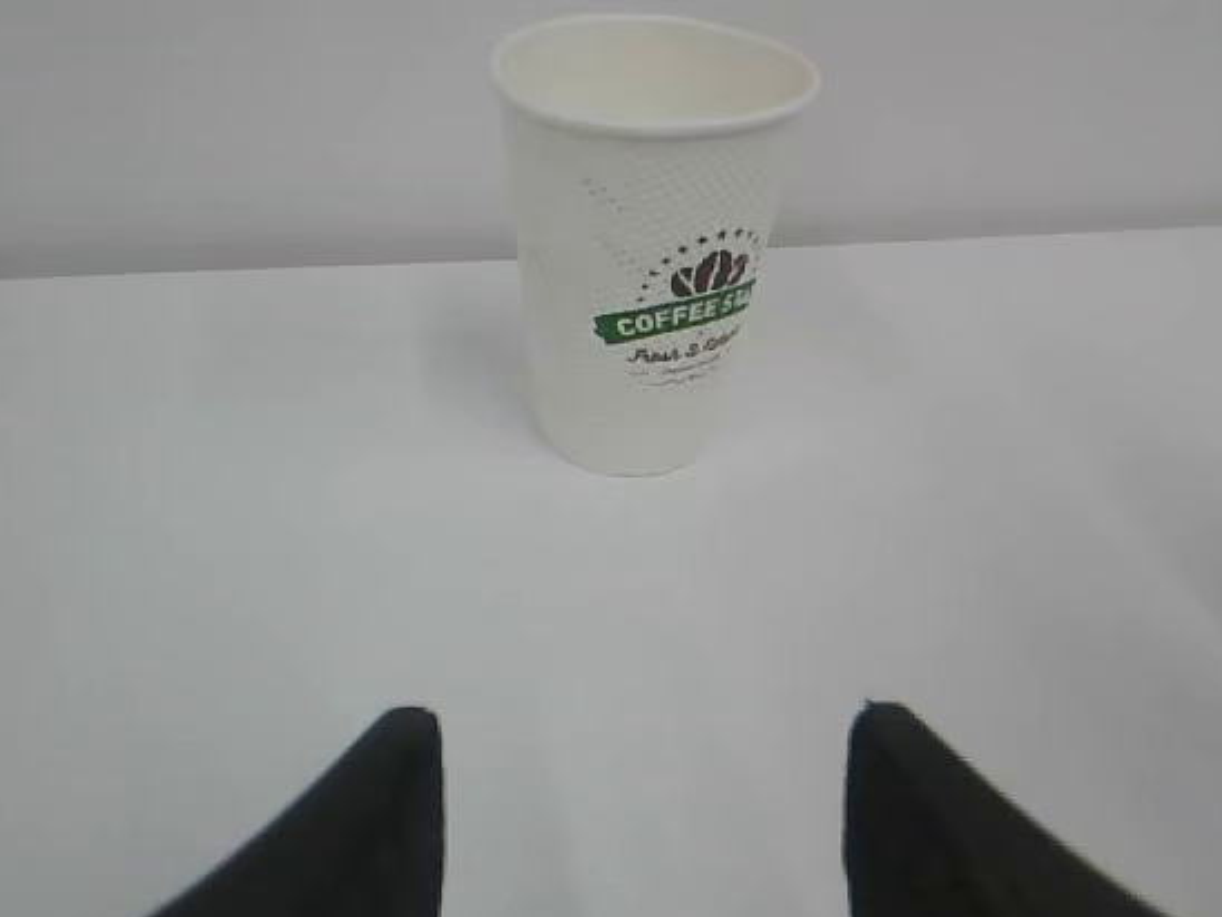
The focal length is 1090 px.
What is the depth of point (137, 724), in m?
0.257
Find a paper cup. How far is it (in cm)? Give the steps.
Position in the image: (661, 246)
Endpoints: (510, 205), (761, 278)
Span in the image = sqrt((761 - 510)^2 + (278 - 205)^2) = 261 px
True span: about 7.5 cm
Distance = focal length * true span / span in the image = 1090 * 7.5 / 261 = 31.3 cm
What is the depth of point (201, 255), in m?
0.442
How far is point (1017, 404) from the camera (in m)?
0.391
